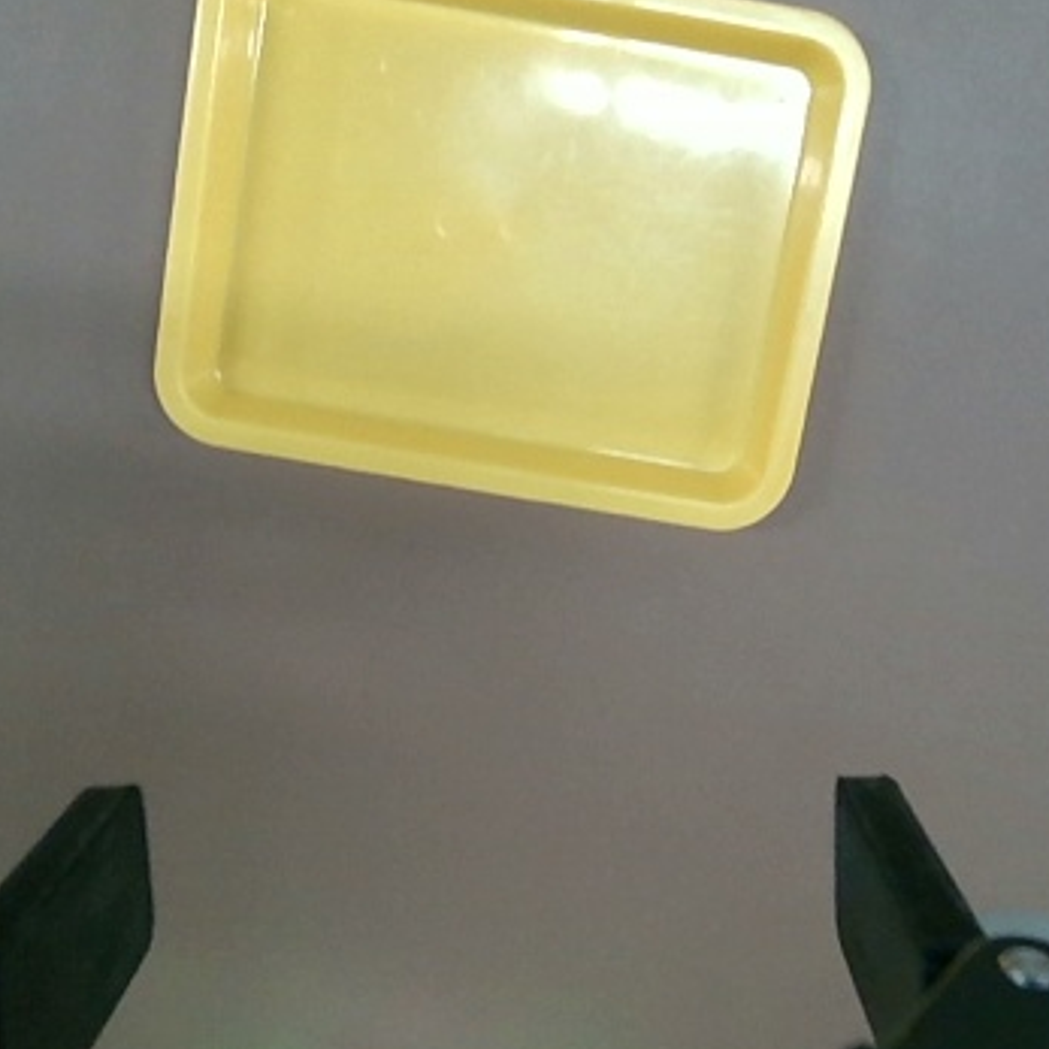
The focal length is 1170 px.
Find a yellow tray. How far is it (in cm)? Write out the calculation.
Pixel: (512, 210)
Edge pixels: (178, 171), (828, 279)
Size in pixels = √((828 - 178)² + (279 - 171)²) = 659 px
True size ≈ 33.0 cm
Depth = focal length × true size / size in pixels = 1170 × 33.0 / 659 = 58.6 cm
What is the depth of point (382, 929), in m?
0.67
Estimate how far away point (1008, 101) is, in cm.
59.3
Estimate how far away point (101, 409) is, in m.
0.63
